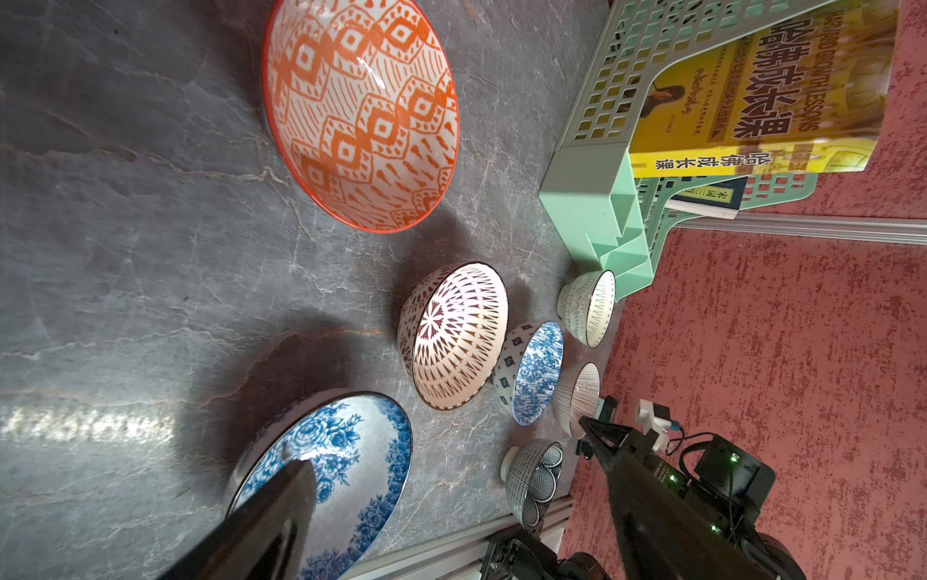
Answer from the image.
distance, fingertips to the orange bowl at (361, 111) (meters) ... 0.206
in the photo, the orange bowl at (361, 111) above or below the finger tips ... above
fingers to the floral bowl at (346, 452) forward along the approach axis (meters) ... 0.104
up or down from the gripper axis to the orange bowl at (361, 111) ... up
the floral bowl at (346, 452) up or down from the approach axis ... down
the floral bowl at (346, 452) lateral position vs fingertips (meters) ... left by 0.085
